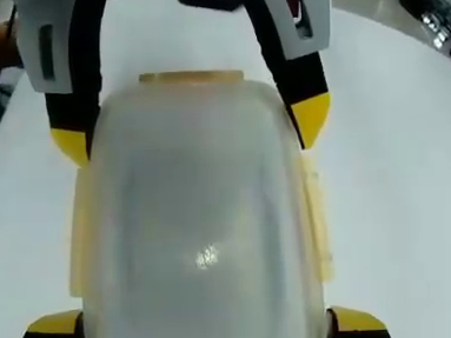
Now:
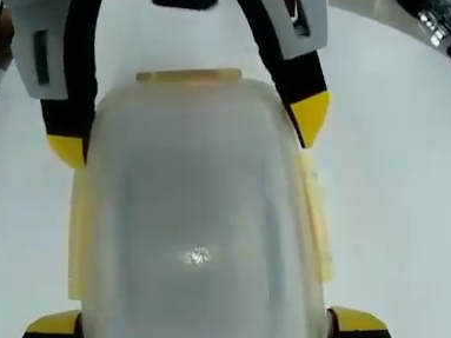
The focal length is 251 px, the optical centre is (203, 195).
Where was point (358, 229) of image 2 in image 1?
[386, 224]
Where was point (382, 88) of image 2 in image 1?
[399, 94]
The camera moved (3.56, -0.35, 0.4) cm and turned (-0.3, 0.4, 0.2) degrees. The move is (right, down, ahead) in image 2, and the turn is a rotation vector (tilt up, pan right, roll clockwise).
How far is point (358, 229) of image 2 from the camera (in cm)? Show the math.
In image 1: (386, 224)
Lens distortion: too large to triangulate
Estimated depth ~ 18.2 cm
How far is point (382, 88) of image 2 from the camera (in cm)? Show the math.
In image 1: (399, 94)
Lens distortion: too large to triangulate
Estimated depth ~ 24.3 cm
